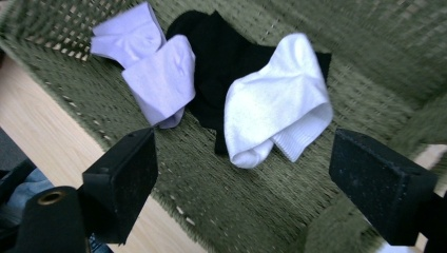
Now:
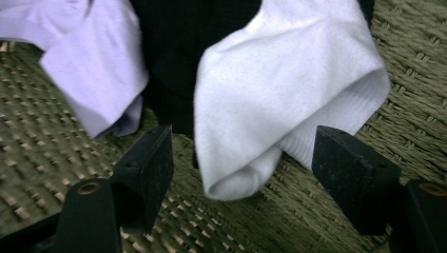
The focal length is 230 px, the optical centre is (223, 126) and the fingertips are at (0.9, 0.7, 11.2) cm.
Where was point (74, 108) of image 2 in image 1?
[142, 104]
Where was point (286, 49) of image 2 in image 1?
[281, 87]
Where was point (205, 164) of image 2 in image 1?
[230, 144]
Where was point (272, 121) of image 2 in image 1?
[270, 124]
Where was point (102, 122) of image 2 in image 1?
[160, 116]
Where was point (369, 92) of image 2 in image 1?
[322, 115]
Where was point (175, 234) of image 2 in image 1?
[197, 196]
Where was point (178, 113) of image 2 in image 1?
[211, 116]
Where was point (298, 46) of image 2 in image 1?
[288, 86]
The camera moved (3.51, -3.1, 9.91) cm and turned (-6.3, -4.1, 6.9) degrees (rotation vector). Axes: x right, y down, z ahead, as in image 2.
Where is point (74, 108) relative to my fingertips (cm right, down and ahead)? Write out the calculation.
In image 1: (142, 104)
Lens distortion: small
Without the rotation = (142, 104) rotated by (6.3, 4.1, -6.9) degrees = (156, 88)
Shift in x = 156 − 74 = 82 px
Pixels from centre = 156 − 223 = -67 px
Depth = (focal length × move right − pixels from centre × move ahead) ÷ shift = (230 × 3.51 − (-67) × 9.91) ÷ 82 = (807.3 − (-663.97)) ÷ 82 = 1471.27 ÷ 82 = 17.9 cm
Right of the camera = (x − centre x) × depth ÷ focal length = (74 − 223) × 17.9 ÷ 230 = -11.6 cm
Down from the camera = (y − centre y) × depth ÷ focal length = (108 − 126) × 17.9 ÷ 230 = -1.4 cm
Offset = (right, down, depth) − fingertips = (-11.6, -1.4, 17.9) − (0.9, 0.7, 11.2) = (-12.5, -2.1, 6.7) cm
Between the fingers? no
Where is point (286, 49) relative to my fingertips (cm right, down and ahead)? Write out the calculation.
In image 1: (281, 87)
Lens distortion: small
Without the rotation = (281, 87) rotated by (6.3, 4.1, -6.9) degrees = (294, 51)
Shift in x = 294 − 286 = 8 px, too small to triangulate
Depth ≈ 12.9 cm
Right of the camera = (x − centre x) × depth ÷ focal length = (286 − 223) × 12.9 ÷ 230 = 3.5 cm
Down from the camera = (y − centre y) × depth ÷ focal length = (49 − 126) × 12.9 ÷ 230 = -4.3 cm
Offset = (right, down, depth) − fingertips = (3.5, -4.3, 12.9) − (0.9, 0.7, 11.2) = (2.6, -5.0, 1.7) cm
Between the fingers? no
